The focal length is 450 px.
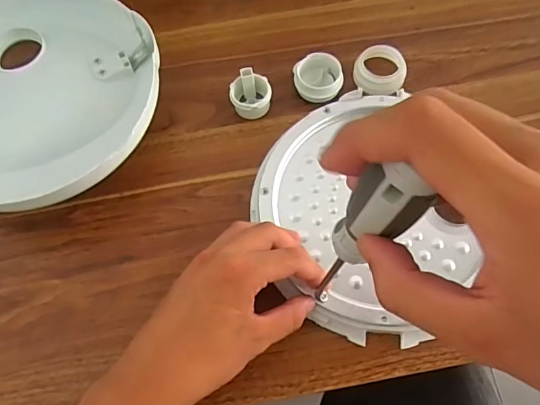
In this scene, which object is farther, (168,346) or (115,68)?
(115,68)

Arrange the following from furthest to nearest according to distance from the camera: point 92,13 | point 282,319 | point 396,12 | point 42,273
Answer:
point 396,12 → point 92,13 → point 42,273 → point 282,319

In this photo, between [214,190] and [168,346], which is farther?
[214,190]

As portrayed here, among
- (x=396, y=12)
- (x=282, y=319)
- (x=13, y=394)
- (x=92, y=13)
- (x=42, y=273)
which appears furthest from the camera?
(x=396, y=12)

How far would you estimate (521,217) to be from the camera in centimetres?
11.9

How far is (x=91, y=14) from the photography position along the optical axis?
386 mm

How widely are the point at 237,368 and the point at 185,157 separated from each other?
19.0cm

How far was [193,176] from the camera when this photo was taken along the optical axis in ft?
1.245

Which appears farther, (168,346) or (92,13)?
(92,13)

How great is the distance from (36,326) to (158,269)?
95mm

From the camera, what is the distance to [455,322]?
0.150 m

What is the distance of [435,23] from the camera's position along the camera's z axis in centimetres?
43.8

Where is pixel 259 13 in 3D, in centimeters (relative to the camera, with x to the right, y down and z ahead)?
(-1.1, -18.6, 44.7)

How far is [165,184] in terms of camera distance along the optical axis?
0.376 m

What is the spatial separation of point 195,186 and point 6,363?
0.187m

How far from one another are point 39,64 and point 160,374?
29.1cm

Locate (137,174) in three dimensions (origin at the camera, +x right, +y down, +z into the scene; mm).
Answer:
(-112, -23, 380)

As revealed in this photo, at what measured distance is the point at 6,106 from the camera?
14.66 inches

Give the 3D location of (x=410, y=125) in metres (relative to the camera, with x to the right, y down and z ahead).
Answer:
(0.039, -0.022, 0.127)

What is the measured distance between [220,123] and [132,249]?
131 mm

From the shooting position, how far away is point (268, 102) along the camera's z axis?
391 millimetres

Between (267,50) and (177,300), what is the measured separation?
266 mm

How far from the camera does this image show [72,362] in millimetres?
322
